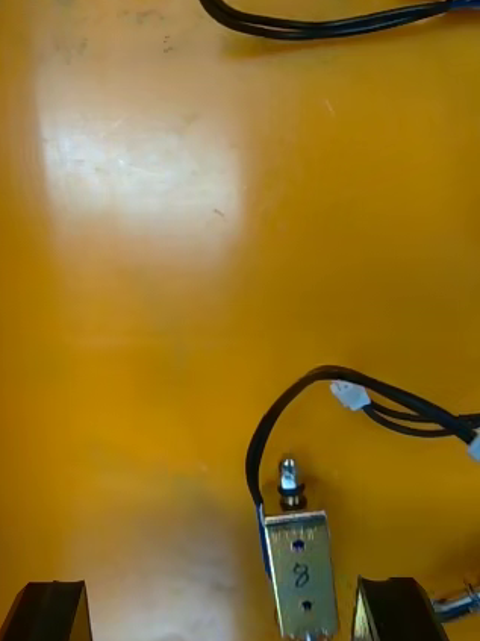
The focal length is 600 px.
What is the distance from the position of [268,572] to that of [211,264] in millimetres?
69

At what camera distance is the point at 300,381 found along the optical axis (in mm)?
134

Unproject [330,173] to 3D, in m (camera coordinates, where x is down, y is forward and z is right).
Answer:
(-0.031, 0.128, 0.019)

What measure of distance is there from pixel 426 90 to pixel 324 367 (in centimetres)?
6.3

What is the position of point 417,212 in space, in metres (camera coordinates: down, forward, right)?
(-0.023, 0.128, 0.038)

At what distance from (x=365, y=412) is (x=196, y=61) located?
0.084 metres

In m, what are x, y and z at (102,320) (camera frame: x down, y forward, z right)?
(0.000, 0.134, -0.031)

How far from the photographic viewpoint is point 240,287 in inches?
5.20

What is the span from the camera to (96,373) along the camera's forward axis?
136 mm

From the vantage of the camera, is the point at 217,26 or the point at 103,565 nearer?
the point at 217,26

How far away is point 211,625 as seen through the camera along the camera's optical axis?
0.480ft

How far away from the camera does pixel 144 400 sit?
137mm

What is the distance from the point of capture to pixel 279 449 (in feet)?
0.452

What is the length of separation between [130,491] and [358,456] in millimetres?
54

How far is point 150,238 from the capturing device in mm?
131

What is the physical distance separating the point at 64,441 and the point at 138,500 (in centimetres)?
2.3

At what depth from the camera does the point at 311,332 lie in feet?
0.437

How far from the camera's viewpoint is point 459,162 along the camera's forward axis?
12.6cm
